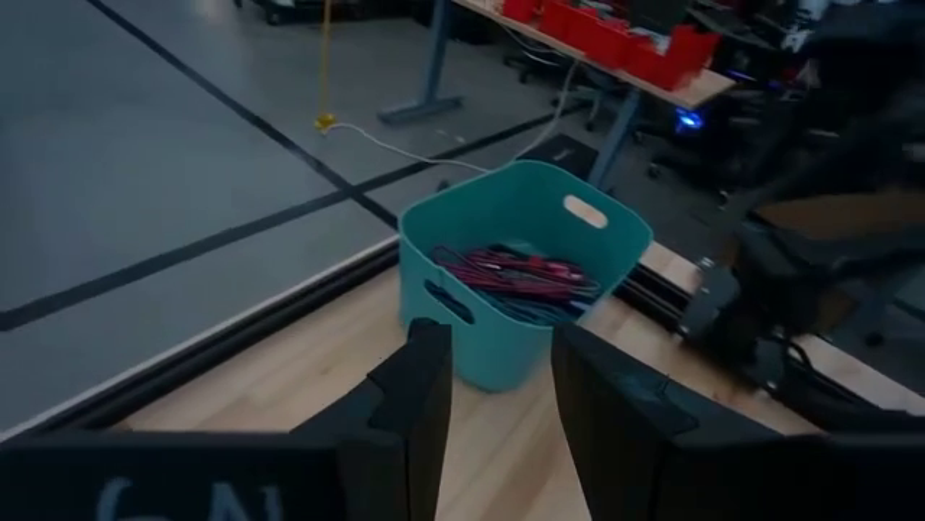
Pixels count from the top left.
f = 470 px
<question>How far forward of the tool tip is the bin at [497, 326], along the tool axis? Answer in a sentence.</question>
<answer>The approach depth from the fingertips to the bin at [497, 326] is about 24.7 centimeters.</answer>
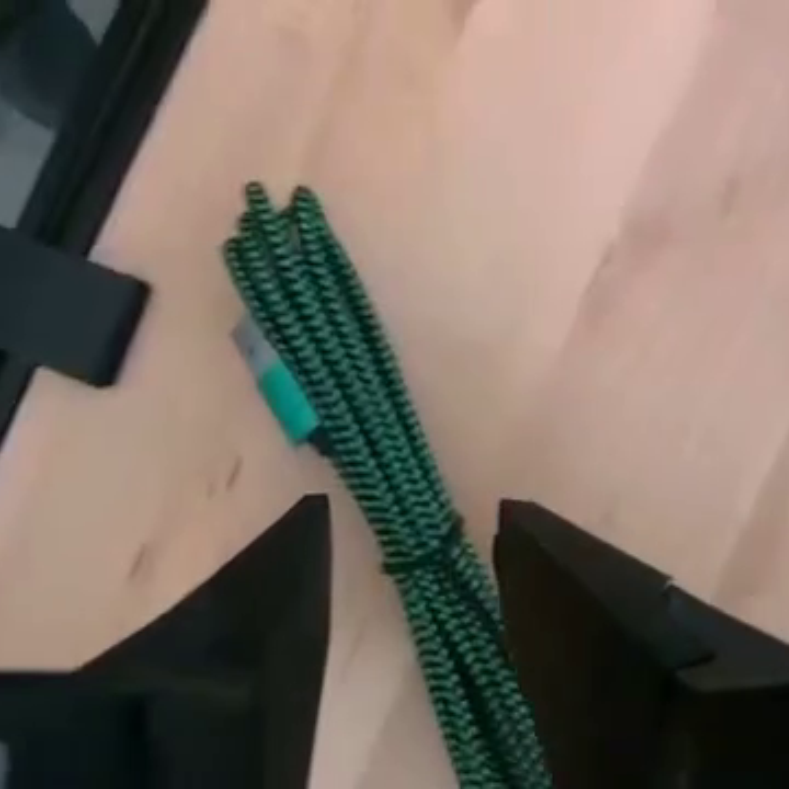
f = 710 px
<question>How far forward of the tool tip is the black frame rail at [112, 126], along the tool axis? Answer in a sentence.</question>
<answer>The approach depth from the fingertips to the black frame rail at [112, 126] is about 7.0 centimeters.</answer>
